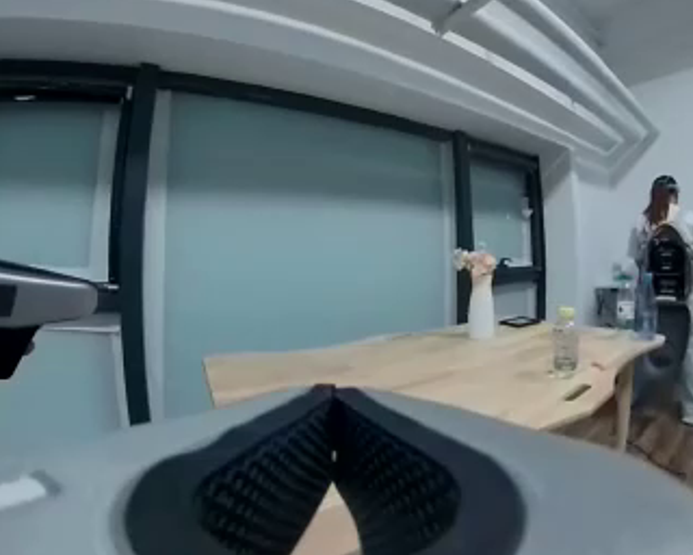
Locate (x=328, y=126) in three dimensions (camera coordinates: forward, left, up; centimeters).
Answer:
(149.2, 8.6, 73.2)

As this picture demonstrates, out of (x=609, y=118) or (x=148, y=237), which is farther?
(x=609, y=118)

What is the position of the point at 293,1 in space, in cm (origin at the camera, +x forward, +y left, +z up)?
(96.3, 19.2, 102.7)

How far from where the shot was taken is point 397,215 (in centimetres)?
172.1

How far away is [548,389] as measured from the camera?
71.4 cm

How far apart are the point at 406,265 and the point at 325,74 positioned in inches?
41.01

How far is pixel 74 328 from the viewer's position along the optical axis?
3.390 feet

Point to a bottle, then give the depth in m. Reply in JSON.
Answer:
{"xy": [566, 341], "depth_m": 0.754}

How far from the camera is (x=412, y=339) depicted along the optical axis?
48.92 inches

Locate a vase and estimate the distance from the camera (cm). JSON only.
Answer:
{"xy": [477, 298], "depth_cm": 118.7}

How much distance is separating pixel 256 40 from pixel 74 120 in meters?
0.80

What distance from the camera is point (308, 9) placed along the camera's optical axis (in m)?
1.01

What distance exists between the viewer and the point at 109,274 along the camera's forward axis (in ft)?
3.42

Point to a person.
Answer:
(672, 256)

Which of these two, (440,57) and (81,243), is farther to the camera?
(440,57)

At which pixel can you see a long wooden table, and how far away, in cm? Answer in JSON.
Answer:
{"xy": [497, 363], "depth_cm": 93.1}

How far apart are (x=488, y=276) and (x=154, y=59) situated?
150.4 centimetres

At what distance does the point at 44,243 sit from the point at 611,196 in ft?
13.39

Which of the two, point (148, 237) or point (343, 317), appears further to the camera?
point (343, 317)

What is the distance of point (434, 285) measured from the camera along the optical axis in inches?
73.87

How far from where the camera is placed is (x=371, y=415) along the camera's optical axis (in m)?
0.09
